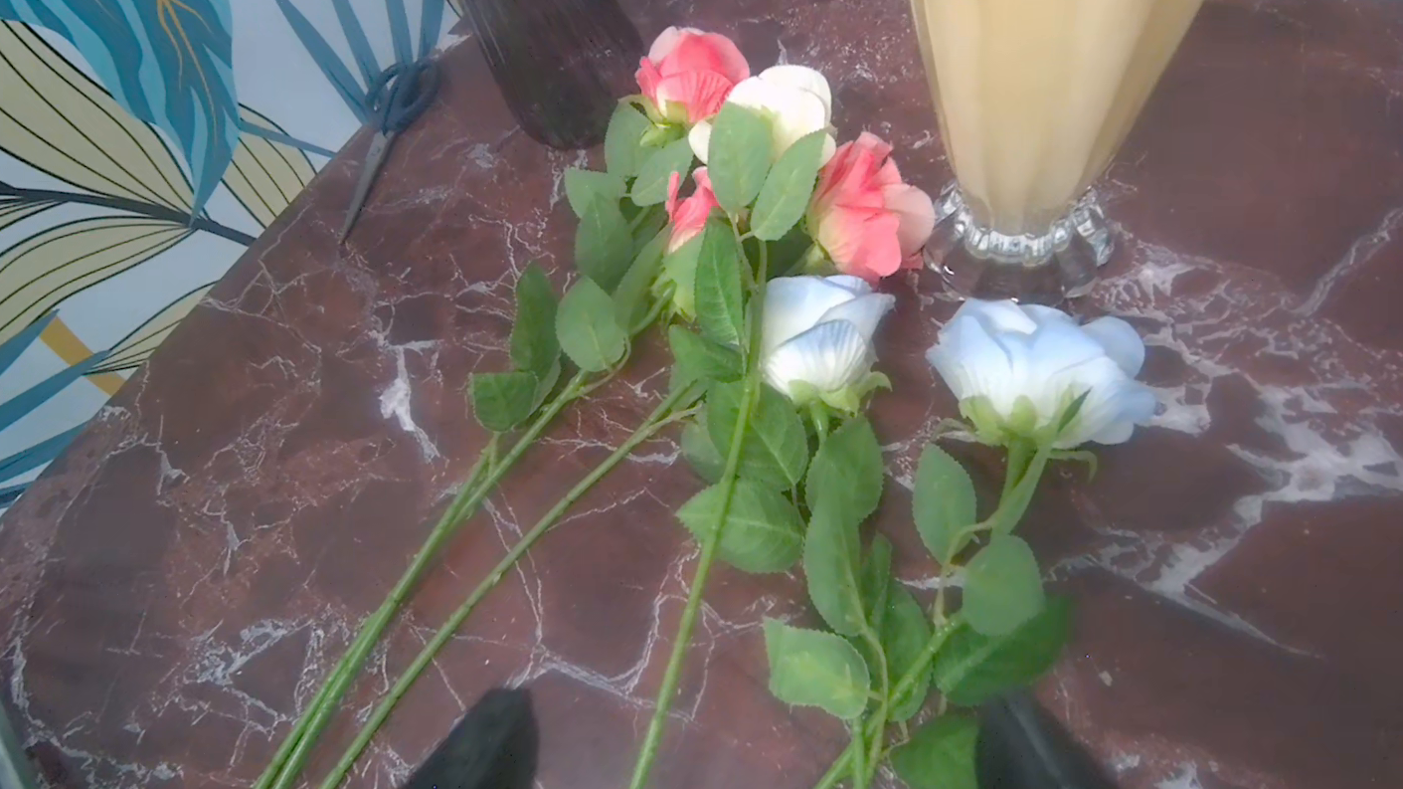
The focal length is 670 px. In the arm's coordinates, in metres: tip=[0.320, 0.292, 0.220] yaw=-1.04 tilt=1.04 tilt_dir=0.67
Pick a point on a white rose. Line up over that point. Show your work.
White rose: at (1015, 357)
Going straight down, the gripper lands at: (870, 769)
Error right in the image ≈ 0.073 m
Error up in the image ≈ 0.133 m
Image right, in the arm's axes = (cos(yaw), sin(yaw)) = (cos(-1.04), sin(-1.04)) = (0.506, -0.862)
Image up, in the arm's axes = (-sin(yaw), cos(yaw)) = (0.862, 0.506)
Move = error right · image right + error up · image up = 0.073 · (0.506, -0.862) + 0.133 · (0.862, 0.506) = (0.152, 0.004) m
New position = tip + move = (0.320, 0.292) + (0.152, 0.004) = (0.472, 0.296) m
Length of the move = √(0.152² + 0.004²) = 0.152 m
Lined up before the move (within 0.02 m)? 0.152 ≥ 0.02, so no
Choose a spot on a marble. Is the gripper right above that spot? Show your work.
Marble: at (1386, 573)
Going straight down, the gripper lands at: (870, 769)
Error right in the image ≈ 0.199 m
Error up in the image ≈ 0.060 m
Image right, in the arm's axes = (cos(yaw), sin(yaw)) = (cos(-1.04), sin(-1.04)) = (0.506, -0.862)
Image up, in the arm's axes = (-sin(yaw), cos(yaw)) = (0.862, 0.506)
Move = error right · image right + error up · image up = 0.199 · (0.506, -0.862) + 0.060 · (0.862, 0.506) = (0.152, -0.141) m
New position = tip + move = (0.320, 0.292) + (0.152, -0.141) = (0.472, 0.151) m
Length of the move = √(0.152² + (-0.141)²) = 0.207 m
Lined up (within 0.02 m)? 0.207 ≥ 0.02, so no
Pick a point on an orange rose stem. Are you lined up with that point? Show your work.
Orange rose stem: at (657, 424)
Going straight down, the gripper lands at: (870, 769)
Error right in the image ≈ -0.099 m
Error up in the image ≈ 0.144 m
Image right, in the arm's axes = (cos(yaw), sin(yaw)) = (cos(-1.04), sin(-1.04)) = (0.506, -0.862)
Image up, in the arm's axes = (-sin(yaw), cos(yaw)) = (0.862, 0.506)
Move = error right · image right + error up · image up = -0.099 · (0.506, -0.862) + 0.144 · (0.862, 0.506) = (0.074, 0.158) m
New position = tip + move = (0.320, 0.292) + (0.074, 0.158) = (0.394, 0.450) m
Length of the move = √(0.074² + 0.158²) = 0.174 m
Lined up (within 0.02 m)? 0.174 ≥ 0.02, so no
